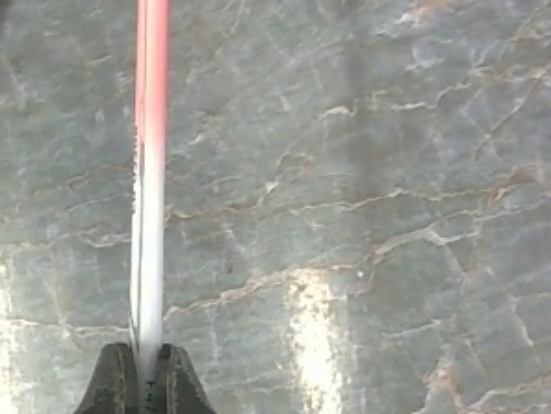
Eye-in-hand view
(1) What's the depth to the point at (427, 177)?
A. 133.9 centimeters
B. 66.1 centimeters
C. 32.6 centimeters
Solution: C
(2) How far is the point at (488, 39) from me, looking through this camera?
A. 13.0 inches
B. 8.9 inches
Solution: A
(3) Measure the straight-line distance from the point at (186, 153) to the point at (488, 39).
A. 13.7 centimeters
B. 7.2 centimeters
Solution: A
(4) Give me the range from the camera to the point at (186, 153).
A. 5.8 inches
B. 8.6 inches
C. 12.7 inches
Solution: C
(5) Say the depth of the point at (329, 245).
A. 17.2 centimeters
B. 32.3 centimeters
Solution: B
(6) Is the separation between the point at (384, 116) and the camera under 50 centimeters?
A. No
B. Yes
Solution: B
